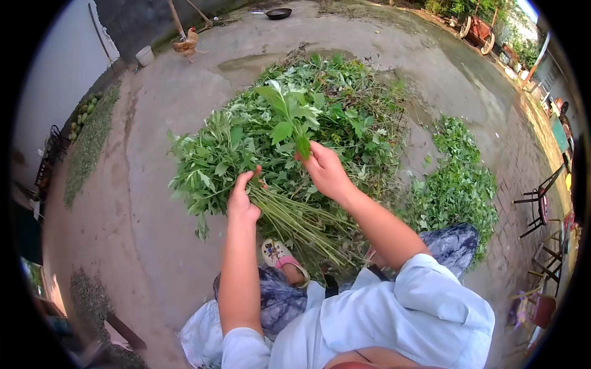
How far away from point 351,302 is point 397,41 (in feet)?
7.128

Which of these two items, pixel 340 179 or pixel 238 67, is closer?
pixel 340 179

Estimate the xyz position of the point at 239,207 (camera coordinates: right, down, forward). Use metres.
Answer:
(-0.110, 0.049, 0.332)

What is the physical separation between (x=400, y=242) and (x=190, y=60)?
6.929 ft

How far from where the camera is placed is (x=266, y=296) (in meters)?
0.358

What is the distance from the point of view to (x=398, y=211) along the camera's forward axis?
2.549 feet

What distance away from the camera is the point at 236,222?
0.318 meters

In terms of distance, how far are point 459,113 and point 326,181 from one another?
150.9 centimetres

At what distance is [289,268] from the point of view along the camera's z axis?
25.95 inches

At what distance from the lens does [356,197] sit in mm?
300

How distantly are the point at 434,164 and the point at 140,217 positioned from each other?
177.0 centimetres

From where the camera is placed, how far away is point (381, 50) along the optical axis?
128.1cm

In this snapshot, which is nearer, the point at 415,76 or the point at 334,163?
the point at 334,163

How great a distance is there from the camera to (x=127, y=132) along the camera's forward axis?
111.5 cm

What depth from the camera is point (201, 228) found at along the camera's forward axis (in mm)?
390

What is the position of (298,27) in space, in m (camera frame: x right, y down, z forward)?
(-0.006, -1.556, 1.461)

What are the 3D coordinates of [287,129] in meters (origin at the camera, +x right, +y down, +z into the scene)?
(-0.018, -0.077, 0.279)

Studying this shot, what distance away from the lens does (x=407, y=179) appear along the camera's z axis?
876mm

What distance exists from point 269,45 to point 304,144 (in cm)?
159.2

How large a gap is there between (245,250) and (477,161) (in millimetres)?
1452
